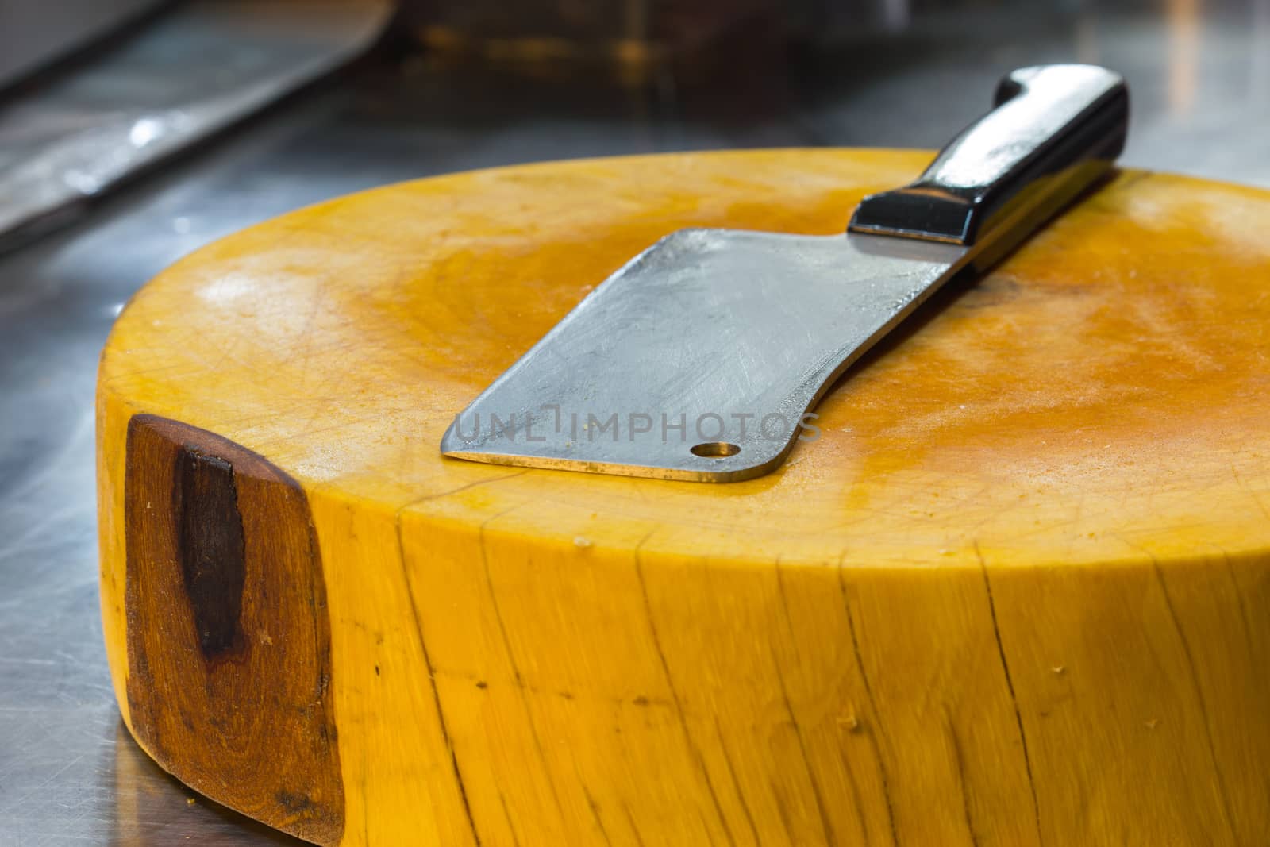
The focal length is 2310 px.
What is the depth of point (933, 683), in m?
0.560
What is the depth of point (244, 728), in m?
0.631
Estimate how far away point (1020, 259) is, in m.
0.736
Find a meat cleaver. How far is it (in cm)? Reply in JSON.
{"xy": [787, 304], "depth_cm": 66.1}
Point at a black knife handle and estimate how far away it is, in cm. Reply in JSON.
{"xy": [1011, 161], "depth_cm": 74.5}
